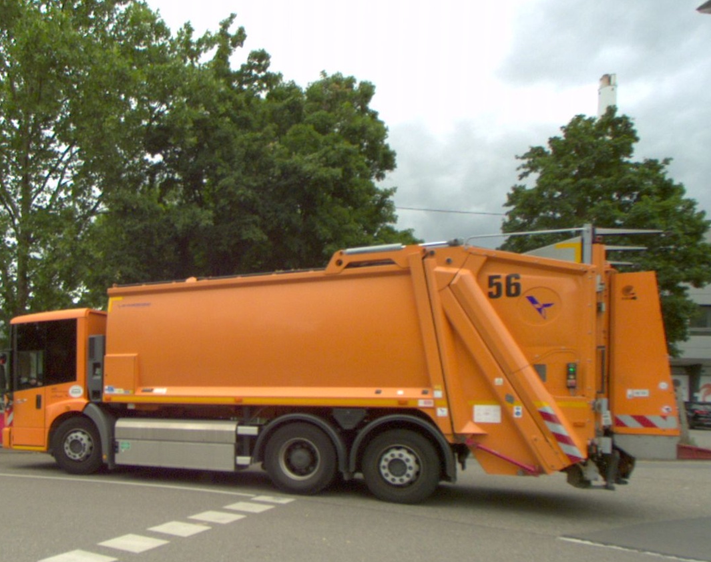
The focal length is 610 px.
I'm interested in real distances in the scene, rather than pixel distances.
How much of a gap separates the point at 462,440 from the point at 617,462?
1722 millimetres

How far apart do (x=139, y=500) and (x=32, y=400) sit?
10.5 ft

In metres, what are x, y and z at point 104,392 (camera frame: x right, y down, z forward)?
(-4.03, 1.71, 8.99)

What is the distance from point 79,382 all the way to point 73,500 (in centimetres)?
236

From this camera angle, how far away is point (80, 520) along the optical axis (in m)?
6.32

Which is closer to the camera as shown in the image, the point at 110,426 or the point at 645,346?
the point at 645,346

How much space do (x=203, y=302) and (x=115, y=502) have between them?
327 cm

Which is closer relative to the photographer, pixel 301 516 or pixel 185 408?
pixel 301 516

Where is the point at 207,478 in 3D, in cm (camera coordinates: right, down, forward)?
(-264, 346, 1022)

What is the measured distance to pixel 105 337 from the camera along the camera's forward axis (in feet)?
32.7

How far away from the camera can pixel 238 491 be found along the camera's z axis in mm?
9029

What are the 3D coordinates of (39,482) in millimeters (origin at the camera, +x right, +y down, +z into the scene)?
(-5199, 3226, 8722)

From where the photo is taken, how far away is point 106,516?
21.7ft

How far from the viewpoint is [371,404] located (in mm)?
8520

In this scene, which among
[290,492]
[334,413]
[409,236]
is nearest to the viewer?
[334,413]

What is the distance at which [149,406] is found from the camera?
29.1 feet

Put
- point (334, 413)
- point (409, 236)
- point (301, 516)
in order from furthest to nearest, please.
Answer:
point (409, 236) → point (334, 413) → point (301, 516)

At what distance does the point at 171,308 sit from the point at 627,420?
6.03 m

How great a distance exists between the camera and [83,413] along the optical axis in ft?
29.7

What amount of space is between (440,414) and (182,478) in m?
4.73

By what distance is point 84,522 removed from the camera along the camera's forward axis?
623 centimetres

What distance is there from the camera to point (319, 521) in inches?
286

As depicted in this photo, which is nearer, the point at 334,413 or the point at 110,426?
the point at 334,413
